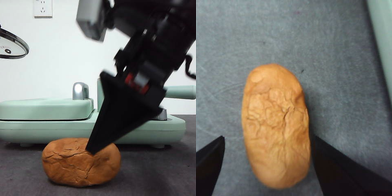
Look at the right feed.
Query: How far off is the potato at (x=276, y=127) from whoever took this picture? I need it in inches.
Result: 4.8 inches.
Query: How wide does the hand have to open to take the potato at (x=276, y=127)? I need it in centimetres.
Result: 4.6 centimetres.
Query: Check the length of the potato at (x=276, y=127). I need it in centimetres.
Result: 8.6 centimetres.
